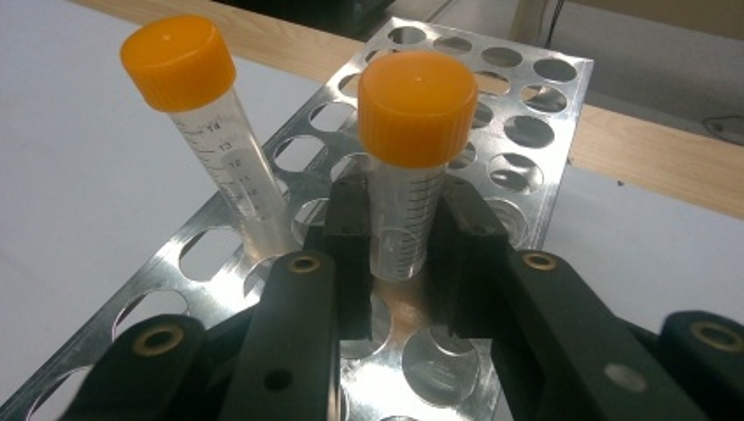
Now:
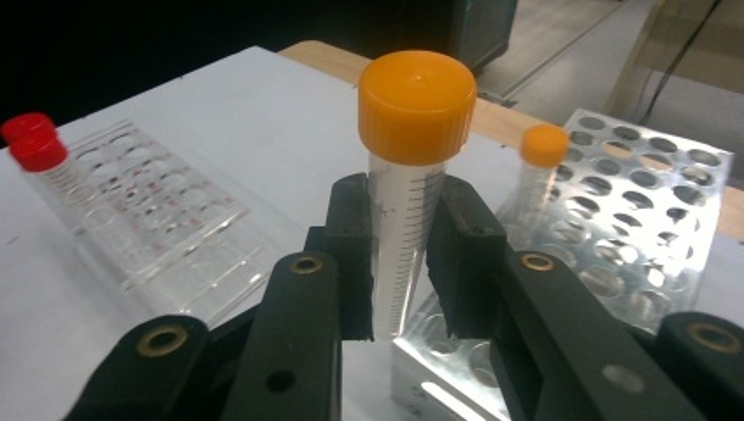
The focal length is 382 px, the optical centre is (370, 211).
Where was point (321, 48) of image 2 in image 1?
out of view
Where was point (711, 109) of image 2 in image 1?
[606, 36]
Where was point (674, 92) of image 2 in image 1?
[573, 21]
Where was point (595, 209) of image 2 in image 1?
hidden
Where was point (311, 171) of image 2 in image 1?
[46, 156]
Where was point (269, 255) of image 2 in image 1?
out of view
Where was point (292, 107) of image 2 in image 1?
[42, 65]
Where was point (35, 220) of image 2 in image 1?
out of view
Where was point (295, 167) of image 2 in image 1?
[21, 153]
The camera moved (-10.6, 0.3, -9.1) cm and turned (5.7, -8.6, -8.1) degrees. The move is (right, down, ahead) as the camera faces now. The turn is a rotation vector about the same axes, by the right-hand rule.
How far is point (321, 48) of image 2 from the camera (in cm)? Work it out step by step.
Same point in image 1: out of view, so can't triangulate
Depth ~ 59.9 cm
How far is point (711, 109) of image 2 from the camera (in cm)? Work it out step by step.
Same point in image 1: (606, 36)
Lens distortion: small
Without the rotation = (606, 36) rotated by (-5.7, 8.6, 8.1) degrees = (705, 104)
Parallax in x = 705 - 711 = -6 px, too small to triangulate
Depth ~ 164.8 cm
